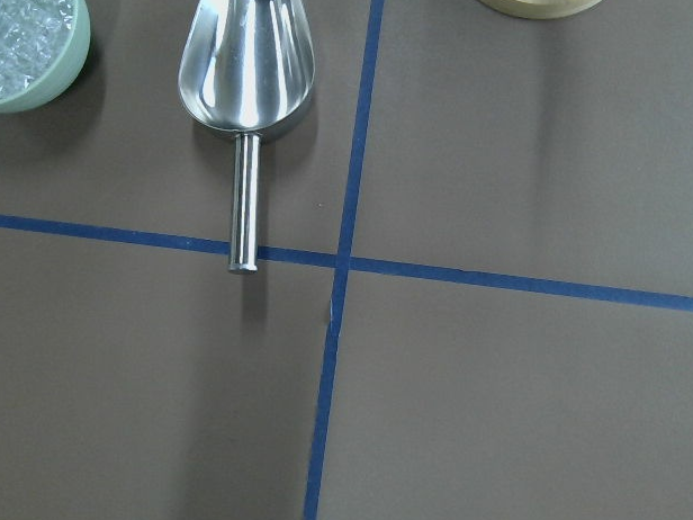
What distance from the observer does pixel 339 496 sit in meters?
0.371

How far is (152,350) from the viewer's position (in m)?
0.389

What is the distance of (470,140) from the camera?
393 millimetres

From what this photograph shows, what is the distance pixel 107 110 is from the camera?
0.411 meters

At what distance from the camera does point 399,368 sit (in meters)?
0.378

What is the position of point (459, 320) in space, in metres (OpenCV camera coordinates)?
(0.082, 0.044, 0.379)

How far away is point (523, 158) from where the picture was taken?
0.389m

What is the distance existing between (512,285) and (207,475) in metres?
0.260

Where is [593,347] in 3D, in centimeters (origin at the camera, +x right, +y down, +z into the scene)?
(17.7, 6.2, 37.3)

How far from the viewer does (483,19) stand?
0.403 meters

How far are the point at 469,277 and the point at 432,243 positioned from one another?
0.037 meters

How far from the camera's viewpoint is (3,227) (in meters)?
0.405

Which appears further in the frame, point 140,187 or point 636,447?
point 140,187

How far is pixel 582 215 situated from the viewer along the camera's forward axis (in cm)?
38.3

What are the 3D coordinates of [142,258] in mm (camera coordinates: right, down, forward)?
(-155, -1, 397)

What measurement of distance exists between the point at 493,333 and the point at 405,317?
0.211ft

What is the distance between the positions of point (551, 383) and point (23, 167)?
434mm

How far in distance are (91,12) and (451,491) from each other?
1.518ft

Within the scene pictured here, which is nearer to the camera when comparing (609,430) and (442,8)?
(609,430)

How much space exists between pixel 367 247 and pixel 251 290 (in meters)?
0.093
